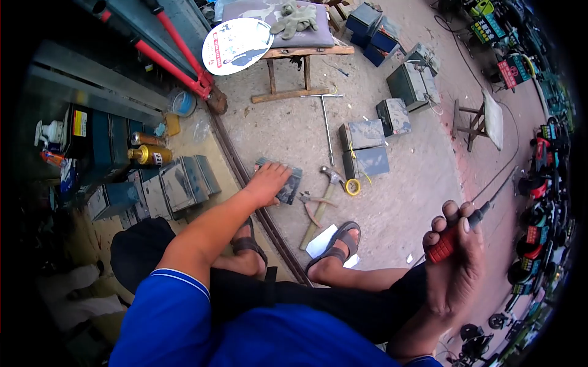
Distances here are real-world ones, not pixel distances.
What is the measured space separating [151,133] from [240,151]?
42.5cm

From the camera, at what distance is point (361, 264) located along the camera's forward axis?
720 mm

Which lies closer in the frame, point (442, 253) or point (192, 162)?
point (442, 253)

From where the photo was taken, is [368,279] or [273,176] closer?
[368,279]

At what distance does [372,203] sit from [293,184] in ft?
1.266

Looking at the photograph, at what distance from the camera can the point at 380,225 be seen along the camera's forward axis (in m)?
0.756

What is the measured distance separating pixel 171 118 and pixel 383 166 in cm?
88.0

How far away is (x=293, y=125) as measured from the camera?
27.80 inches

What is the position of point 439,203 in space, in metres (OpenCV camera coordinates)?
(0.750, 0.142, 0.768)

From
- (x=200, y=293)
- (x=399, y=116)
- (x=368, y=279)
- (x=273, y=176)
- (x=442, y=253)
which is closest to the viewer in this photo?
(x=442, y=253)

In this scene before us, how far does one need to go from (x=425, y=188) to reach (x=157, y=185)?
1.107m

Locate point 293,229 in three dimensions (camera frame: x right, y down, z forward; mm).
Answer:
(-10, 200, 696)

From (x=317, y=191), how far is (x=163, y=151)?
64.8cm

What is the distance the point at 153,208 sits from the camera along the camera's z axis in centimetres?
47.9

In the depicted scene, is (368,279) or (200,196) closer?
(368,279)

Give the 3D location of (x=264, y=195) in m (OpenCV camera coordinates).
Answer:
(-0.082, 0.050, 0.482)

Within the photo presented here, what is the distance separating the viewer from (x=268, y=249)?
0.678 meters

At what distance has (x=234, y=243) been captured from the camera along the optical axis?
595mm

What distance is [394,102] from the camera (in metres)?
0.649

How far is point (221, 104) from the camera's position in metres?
0.613

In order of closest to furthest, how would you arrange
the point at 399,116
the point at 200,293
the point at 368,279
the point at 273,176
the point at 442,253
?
1. the point at 442,253
2. the point at 200,293
3. the point at 368,279
4. the point at 273,176
5. the point at 399,116

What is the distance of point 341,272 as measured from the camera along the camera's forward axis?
19.73 inches

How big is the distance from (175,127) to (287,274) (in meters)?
0.762
